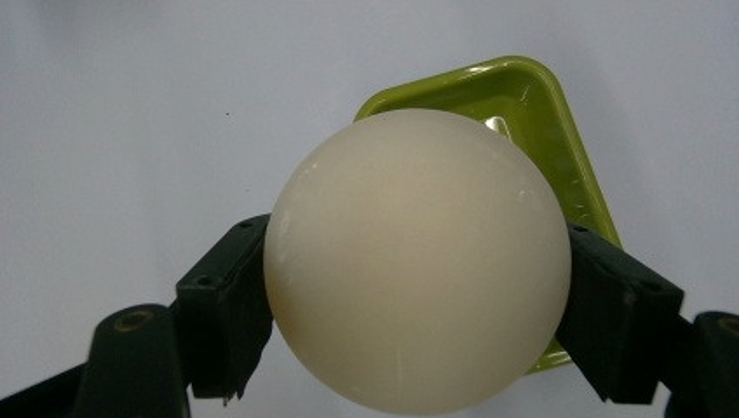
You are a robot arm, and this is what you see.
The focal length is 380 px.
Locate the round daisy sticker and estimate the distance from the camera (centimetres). I don't see any round daisy sticker in this image.
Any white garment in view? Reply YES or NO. NO
